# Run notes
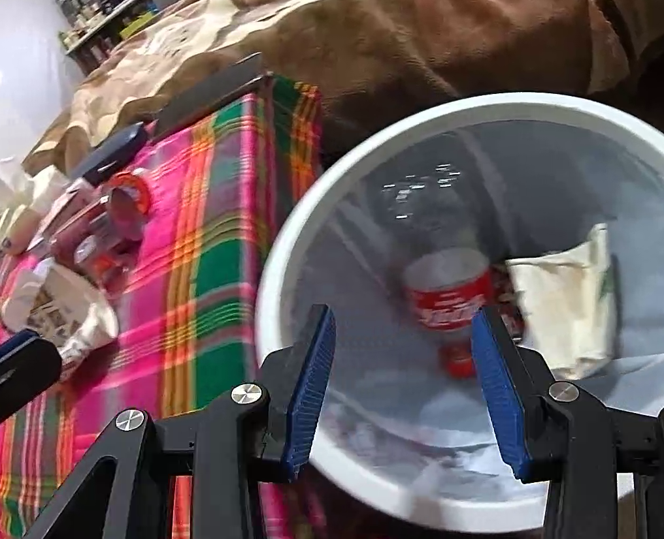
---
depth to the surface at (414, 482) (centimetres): 14.0
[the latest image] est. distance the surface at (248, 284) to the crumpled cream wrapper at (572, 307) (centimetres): 19.4
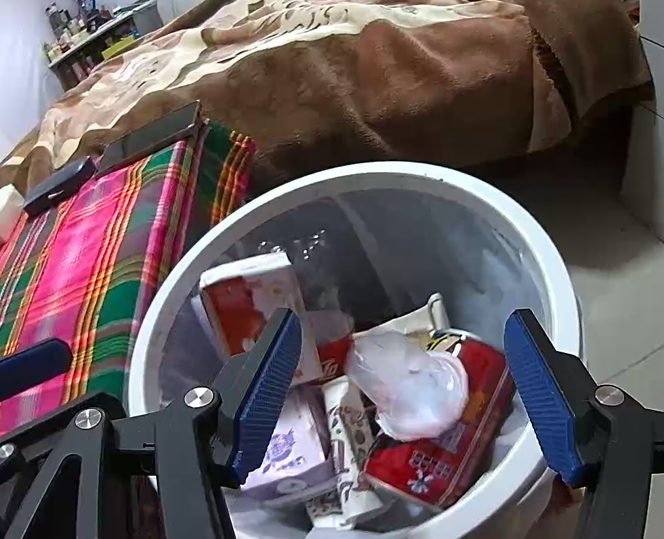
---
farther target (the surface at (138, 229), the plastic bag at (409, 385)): surface at (138, 229)
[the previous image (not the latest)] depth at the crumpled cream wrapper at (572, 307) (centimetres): 20.7
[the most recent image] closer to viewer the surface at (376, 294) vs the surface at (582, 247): surface at (376, 294)
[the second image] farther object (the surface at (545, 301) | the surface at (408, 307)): surface at (408, 307)
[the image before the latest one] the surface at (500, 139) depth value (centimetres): 23.3
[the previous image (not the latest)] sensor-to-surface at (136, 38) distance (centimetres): 138.0
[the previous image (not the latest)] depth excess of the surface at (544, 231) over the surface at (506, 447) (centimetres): 18.9
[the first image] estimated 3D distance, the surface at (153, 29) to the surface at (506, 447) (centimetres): 180.0
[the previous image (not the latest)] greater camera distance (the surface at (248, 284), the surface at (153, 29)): surface at (153, 29)
